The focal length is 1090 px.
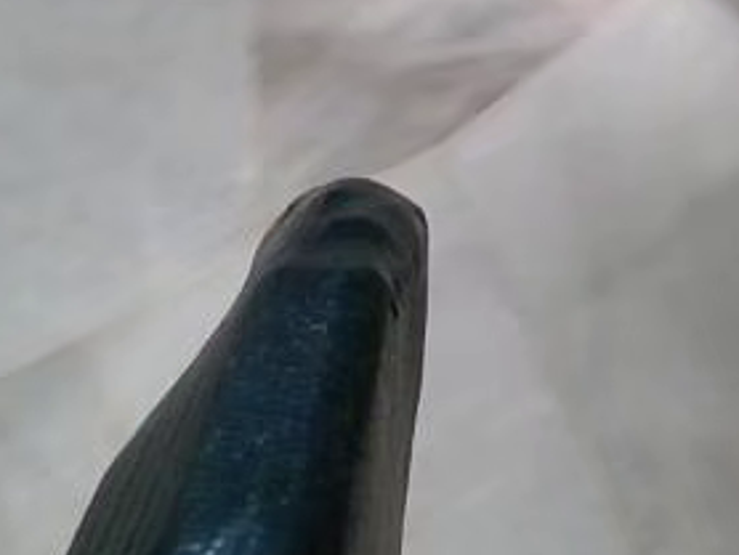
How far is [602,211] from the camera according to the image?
594 mm

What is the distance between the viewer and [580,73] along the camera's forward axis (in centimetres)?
59.1

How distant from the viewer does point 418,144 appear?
0.61m

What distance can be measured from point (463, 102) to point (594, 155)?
0.08 m

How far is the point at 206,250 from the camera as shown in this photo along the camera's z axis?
2.127 ft

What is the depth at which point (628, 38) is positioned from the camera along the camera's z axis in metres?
0.58

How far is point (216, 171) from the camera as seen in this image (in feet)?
2.11

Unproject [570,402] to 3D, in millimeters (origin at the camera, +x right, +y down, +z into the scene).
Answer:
(114, 70, 608)

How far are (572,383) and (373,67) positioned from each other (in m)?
0.21

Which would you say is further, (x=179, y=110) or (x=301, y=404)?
(x=179, y=110)

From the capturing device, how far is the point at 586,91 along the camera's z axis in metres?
0.59

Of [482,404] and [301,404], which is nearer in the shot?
[301,404]

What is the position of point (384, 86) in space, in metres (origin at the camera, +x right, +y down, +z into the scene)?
(0.008, -0.111, 0.617)

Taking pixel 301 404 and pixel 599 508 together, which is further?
pixel 599 508

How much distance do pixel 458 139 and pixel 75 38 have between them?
23.8cm

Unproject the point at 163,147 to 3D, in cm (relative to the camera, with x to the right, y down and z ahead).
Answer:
(-11.9, -7.8, 64.8)

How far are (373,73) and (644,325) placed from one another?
0.21m

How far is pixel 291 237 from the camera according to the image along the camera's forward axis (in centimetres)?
8.4

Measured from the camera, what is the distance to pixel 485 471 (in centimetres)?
62.4

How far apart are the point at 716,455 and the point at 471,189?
20.2 centimetres

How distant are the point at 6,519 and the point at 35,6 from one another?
307mm
